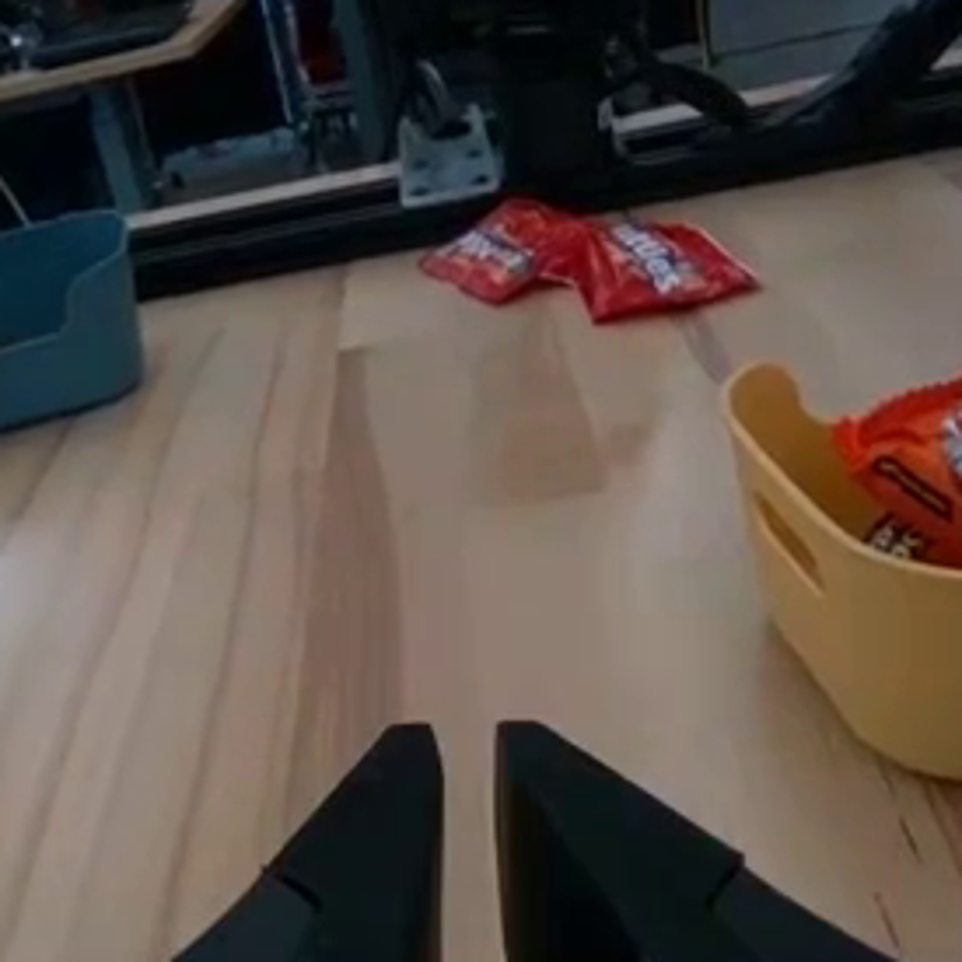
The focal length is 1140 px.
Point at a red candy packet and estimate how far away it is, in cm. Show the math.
Pixel: (638, 267)
Endpoints: (562, 279), (728, 252)
Span in the image = √((728 - 562)² + (279 - 252)²) = 168 px
True span ≈ 6.8 cm
Distance = focal length × true span / span in the image = 1140 × 6.8 / 168 = 46.1 cm
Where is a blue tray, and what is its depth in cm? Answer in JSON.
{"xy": [26, 292], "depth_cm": 53.9}
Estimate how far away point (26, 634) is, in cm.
35.0
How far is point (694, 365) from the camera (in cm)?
40.6
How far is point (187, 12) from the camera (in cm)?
236.9
